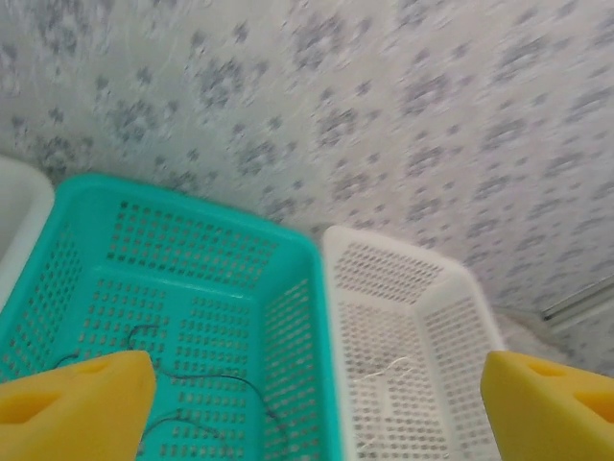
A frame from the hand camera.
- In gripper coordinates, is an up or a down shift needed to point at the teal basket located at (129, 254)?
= down
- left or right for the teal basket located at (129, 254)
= left
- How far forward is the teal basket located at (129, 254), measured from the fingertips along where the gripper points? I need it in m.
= 0.279
